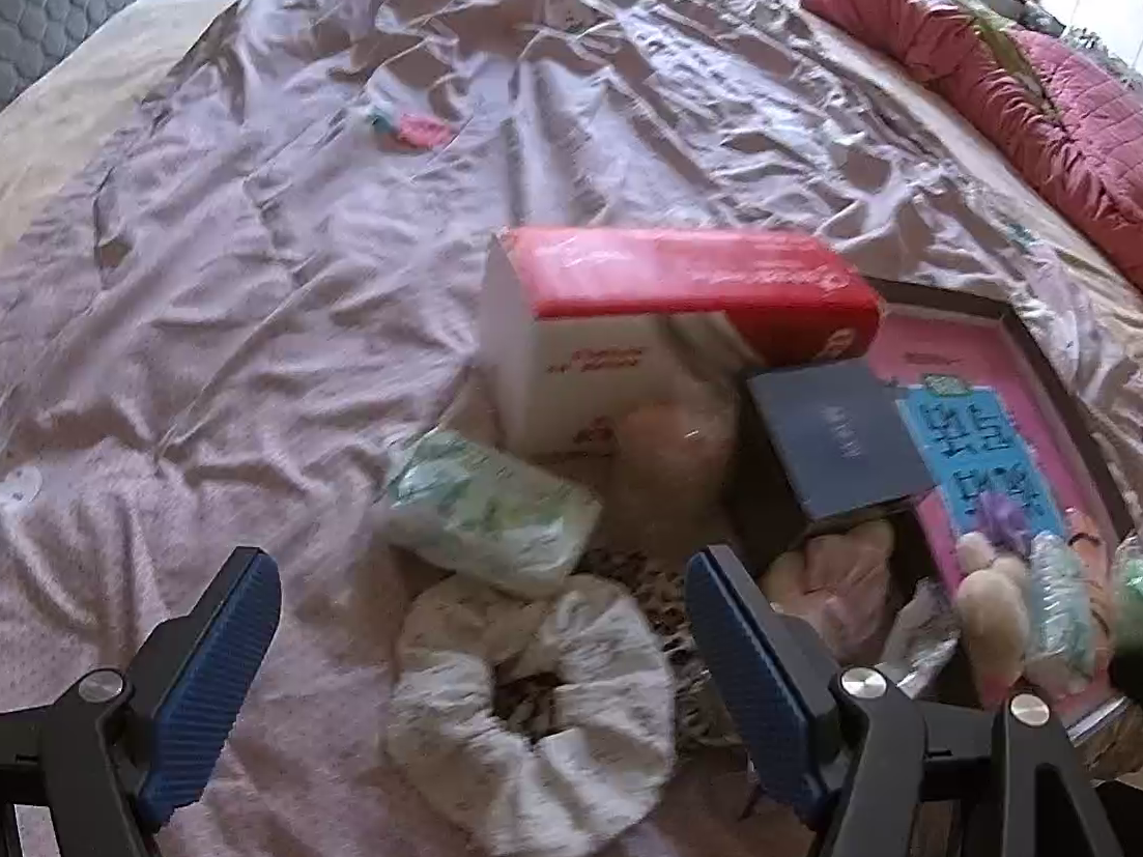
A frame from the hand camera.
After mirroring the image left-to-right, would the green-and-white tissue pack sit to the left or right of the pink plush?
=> right
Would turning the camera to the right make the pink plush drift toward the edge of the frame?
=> no
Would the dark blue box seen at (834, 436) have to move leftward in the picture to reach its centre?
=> yes
